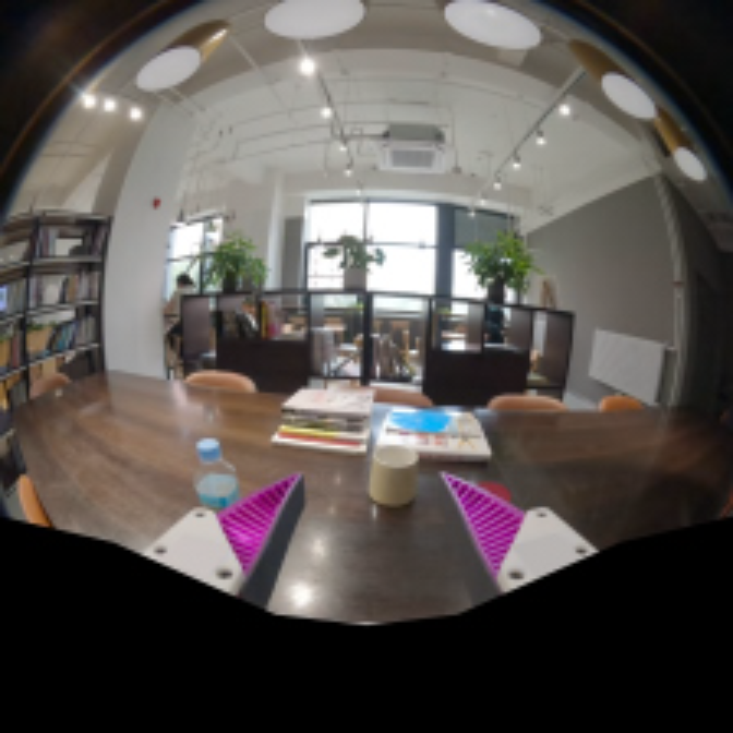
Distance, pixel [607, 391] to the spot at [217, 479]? 13.6 ft.
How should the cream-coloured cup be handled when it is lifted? Grip its sides gently and keep it upright.
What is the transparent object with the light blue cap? A plastic bottle
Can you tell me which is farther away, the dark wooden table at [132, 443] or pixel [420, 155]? Pixel [420, 155].
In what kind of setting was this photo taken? It was taken in a bright indoor space with shelving, potted plants and large windows.
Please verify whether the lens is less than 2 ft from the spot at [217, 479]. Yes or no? Yes.
